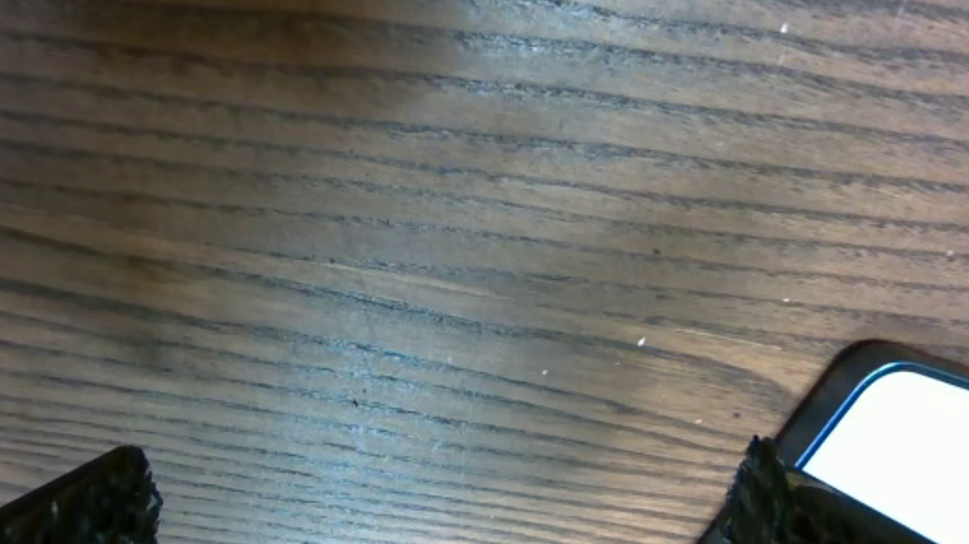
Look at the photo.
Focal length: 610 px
### Robot self-check: advance 5.1 cm in gripper direction; still short of the phone near (911, 432)?
No

### Is the phone near (911, 432) sitting left or right of the fingertips?
Right, that's it.

